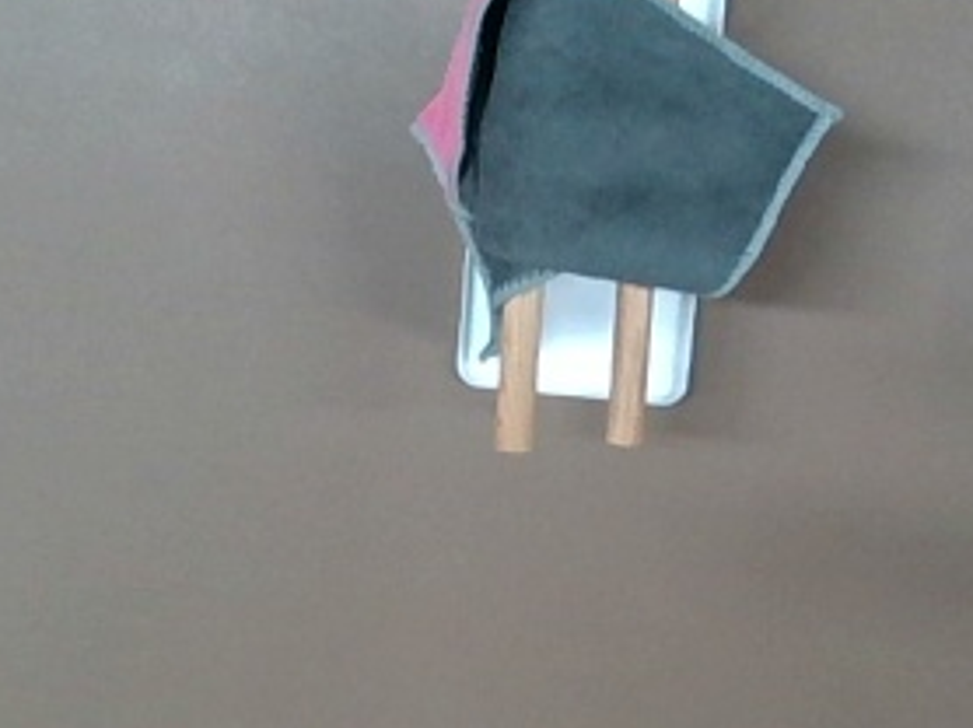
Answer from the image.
Determine the physical width of the cloth. Tell me briefly.
=> roughly 0.127 m
What depth does the camera see the cloth at? Tell me briefly.
=> Around 0.480 m.
